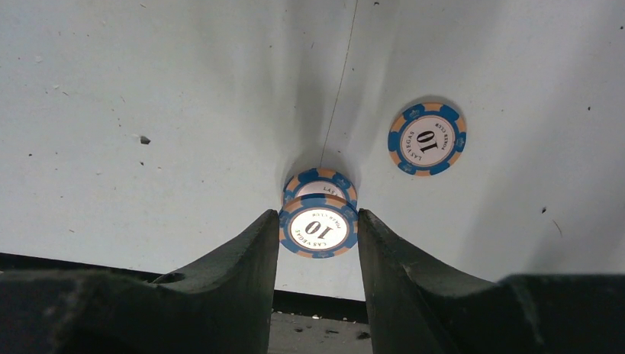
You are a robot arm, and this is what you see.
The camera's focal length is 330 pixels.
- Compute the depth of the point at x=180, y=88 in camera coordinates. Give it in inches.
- 6.4 in
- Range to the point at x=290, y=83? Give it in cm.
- 16.1 cm
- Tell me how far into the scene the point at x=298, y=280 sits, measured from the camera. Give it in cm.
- 21.7 cm
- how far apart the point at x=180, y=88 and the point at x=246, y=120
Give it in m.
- 0.035 m
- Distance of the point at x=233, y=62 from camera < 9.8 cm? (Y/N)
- N
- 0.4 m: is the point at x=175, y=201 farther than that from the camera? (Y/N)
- N
